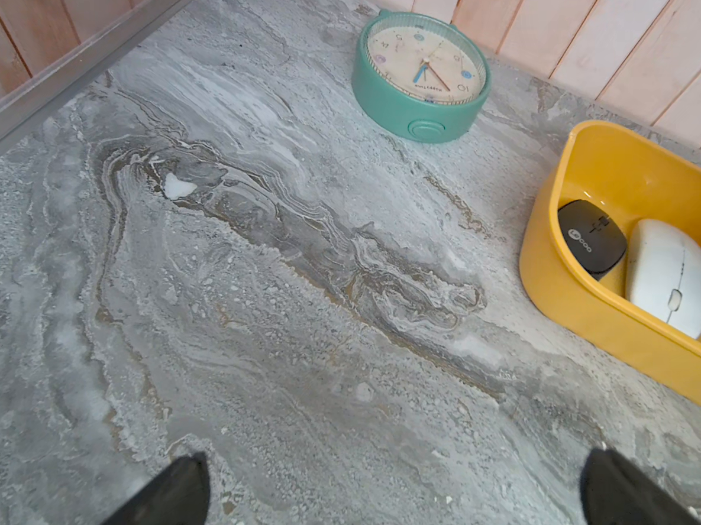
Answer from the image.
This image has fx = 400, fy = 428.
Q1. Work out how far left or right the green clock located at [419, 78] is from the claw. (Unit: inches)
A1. right by 0.8 in

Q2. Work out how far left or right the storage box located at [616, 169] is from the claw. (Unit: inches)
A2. right by 7.3 in

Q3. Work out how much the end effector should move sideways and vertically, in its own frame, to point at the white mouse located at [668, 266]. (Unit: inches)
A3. right by 7.9 in; down by 2.3 in

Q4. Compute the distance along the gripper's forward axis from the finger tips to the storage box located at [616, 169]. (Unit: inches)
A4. roughly 10.3 in

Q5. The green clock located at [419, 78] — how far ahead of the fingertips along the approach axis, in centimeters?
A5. roughly 30.2 cm

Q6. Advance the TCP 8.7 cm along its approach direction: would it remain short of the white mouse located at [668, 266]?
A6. yep

